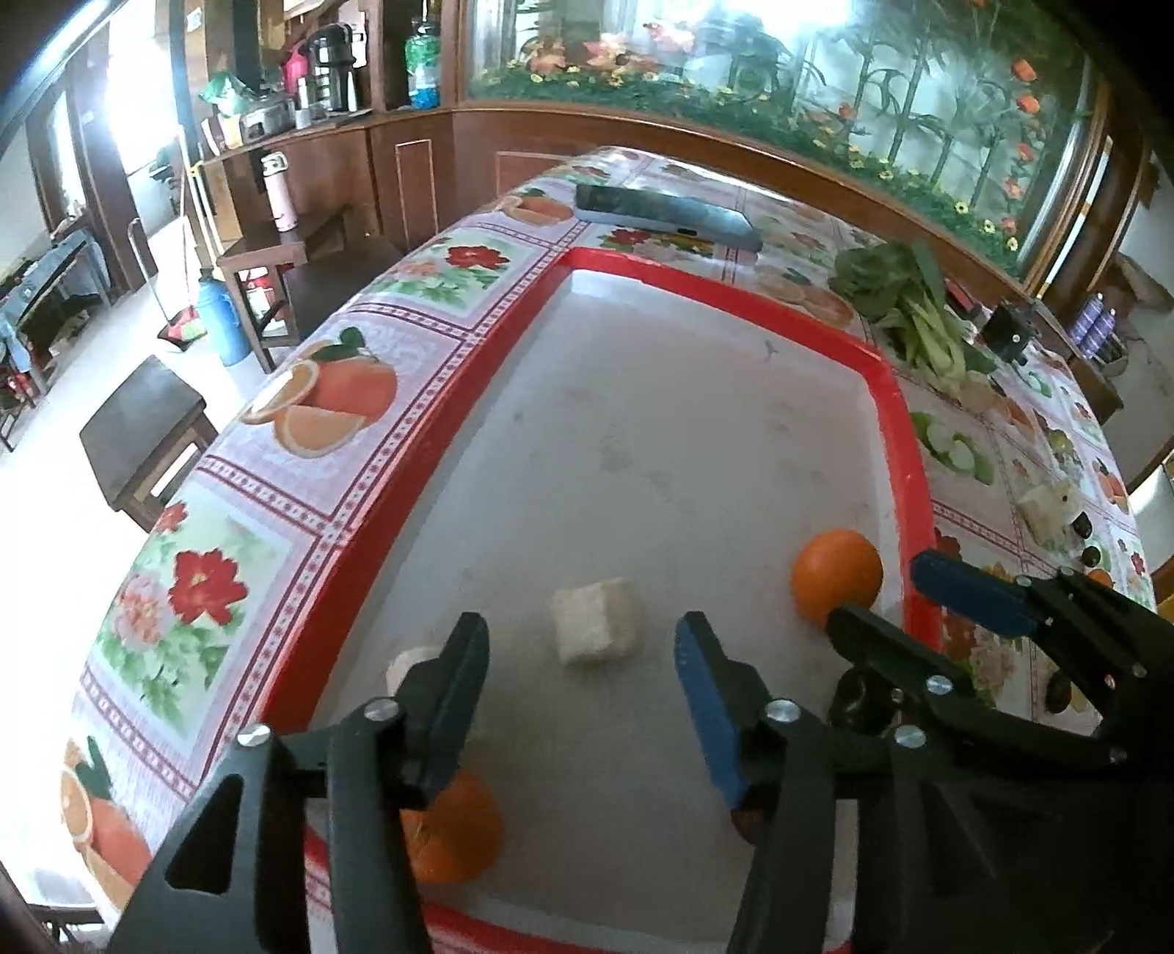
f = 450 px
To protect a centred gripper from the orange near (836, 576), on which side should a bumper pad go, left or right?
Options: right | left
right
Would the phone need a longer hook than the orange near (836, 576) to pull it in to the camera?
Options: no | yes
yes
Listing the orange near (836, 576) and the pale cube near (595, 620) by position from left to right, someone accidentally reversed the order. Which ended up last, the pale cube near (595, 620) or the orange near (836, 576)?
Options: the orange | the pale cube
the pale cube
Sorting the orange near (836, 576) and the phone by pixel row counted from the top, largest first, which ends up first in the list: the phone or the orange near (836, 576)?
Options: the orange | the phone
the orange
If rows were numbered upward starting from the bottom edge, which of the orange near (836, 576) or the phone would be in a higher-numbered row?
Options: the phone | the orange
the phone
